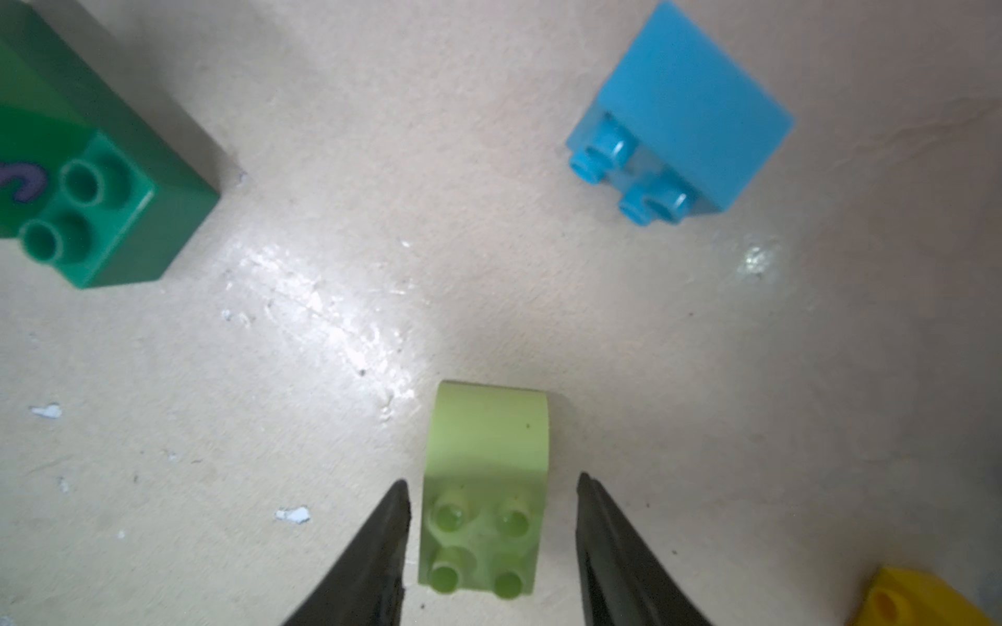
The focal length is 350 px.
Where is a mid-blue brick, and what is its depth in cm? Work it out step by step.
Location: (680, 129)
Edge pixels: (609, 78), (744, 186)
Size in pixels = sqrt((744 - 609)^2 + (186 - 78)^2) = 173 px
True size ≈ 3.1 cm
Depth = focal length * true size / size in pixels = 350 * 3.1 / 173 = 6.3 cm
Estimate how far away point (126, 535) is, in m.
0.12
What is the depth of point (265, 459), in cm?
11.0
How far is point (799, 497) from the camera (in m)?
0.11
